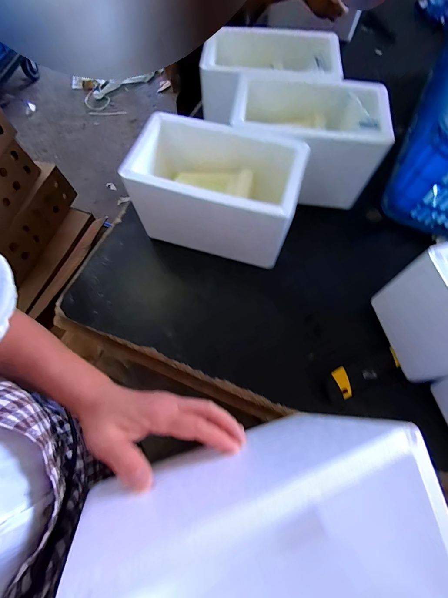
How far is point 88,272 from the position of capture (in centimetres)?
50.1

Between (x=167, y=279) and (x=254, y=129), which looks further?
(x=167, y=279)

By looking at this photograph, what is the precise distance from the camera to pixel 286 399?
417 mm

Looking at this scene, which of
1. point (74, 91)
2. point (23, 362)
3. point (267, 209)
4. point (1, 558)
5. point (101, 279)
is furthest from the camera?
point (74, 91)

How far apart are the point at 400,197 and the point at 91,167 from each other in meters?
1.63

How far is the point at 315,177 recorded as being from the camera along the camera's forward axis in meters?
0.49

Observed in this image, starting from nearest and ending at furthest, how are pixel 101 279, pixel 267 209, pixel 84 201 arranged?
pixel 267 209 → pixel 101 279 → pixel 84 201

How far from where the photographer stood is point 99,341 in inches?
19.01

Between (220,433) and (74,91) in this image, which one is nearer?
(220,433)

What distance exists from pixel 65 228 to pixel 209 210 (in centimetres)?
89.9

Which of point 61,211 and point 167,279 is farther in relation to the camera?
point 61,211

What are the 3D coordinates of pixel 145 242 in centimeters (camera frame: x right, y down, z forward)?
(-15.3, -11.0, 53.6)

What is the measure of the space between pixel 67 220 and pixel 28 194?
144 mm

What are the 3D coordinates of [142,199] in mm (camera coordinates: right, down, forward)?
(-130, -157, 435)

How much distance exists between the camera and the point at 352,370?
42.8cm

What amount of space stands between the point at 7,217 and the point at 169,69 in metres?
0.70

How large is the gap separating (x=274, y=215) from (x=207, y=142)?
189mm

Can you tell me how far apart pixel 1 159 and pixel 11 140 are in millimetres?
73

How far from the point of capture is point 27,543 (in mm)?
198

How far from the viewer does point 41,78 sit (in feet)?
6.10

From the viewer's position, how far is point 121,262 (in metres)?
0.52

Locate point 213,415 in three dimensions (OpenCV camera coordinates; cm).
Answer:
(-1.0, 11.8, 27.7)

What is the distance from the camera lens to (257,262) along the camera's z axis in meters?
0.50
